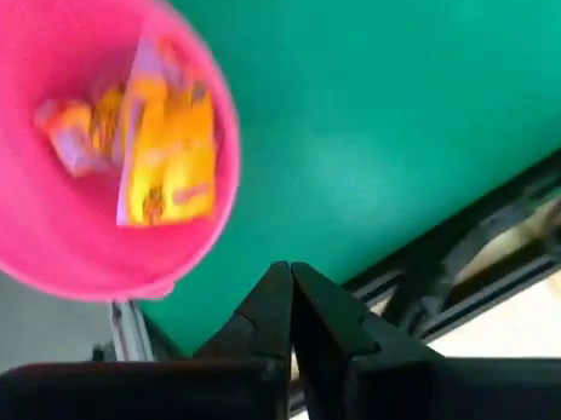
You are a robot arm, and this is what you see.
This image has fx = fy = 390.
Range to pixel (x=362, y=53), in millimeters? 270 millimeters, roughly.
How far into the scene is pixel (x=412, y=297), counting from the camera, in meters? Its depth is about 0.270 meters.
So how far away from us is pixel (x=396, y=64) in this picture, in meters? 0.273 meters.
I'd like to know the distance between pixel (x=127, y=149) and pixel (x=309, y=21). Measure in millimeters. Around 155 millimeters.
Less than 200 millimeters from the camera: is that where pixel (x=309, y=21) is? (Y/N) N
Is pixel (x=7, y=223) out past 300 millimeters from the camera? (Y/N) N
